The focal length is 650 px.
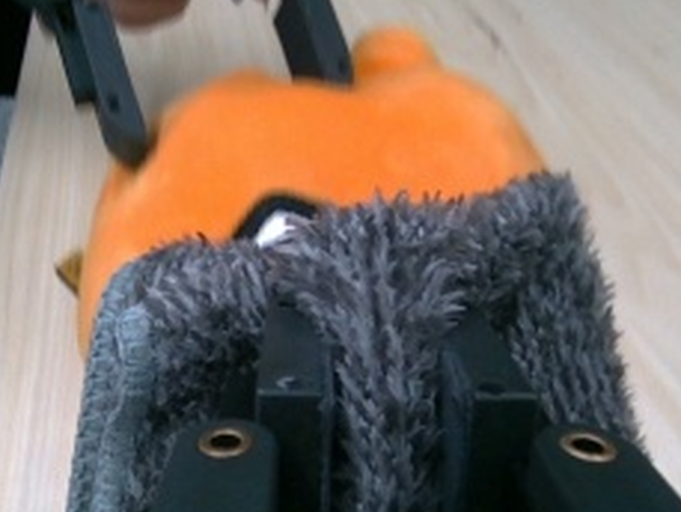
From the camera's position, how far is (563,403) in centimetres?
8.6

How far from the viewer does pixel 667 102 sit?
331 millimetres

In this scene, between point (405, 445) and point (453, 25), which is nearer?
point (405, 445)

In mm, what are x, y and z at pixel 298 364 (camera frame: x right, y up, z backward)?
(-5, -13, -74)

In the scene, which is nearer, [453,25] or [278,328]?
[278,328]

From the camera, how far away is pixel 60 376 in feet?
0.682

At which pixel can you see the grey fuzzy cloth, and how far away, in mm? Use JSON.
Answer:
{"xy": [388, 305], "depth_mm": 83}

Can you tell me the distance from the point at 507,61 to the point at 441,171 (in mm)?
264

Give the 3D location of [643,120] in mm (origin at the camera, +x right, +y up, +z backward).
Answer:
(143, 64, -319)

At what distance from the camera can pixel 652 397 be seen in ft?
0.673

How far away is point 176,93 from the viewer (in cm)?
33.6

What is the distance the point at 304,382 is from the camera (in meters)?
0.071

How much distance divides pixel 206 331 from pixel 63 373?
148 millimetres

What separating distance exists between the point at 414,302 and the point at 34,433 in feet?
0.521

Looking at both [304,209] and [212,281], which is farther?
[304,209]

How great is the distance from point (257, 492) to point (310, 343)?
0.078 ft

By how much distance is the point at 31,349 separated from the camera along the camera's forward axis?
8.51 inches

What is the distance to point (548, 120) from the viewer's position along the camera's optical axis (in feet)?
1.043
